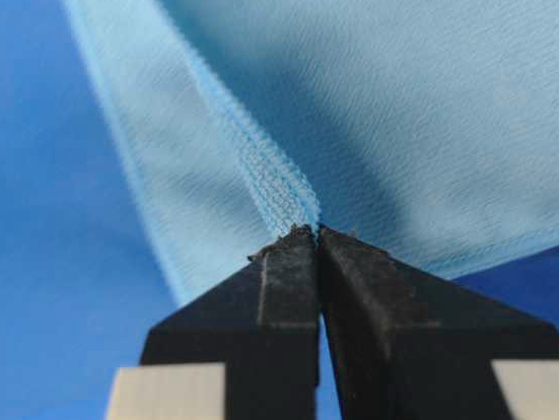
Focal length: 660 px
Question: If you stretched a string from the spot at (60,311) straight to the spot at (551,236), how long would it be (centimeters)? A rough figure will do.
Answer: 16 cm.

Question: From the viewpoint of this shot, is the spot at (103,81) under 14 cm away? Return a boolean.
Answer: False

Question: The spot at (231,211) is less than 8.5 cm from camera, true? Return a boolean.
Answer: False

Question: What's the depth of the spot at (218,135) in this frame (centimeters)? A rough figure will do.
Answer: 21 cm.

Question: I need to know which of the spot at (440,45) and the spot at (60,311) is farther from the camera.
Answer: The spot at (60,311).

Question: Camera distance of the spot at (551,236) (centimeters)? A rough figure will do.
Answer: 18 cm.

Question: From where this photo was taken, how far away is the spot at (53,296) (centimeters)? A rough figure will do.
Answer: 23 cm.

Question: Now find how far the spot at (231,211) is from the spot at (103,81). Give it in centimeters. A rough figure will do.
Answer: 7 cm.

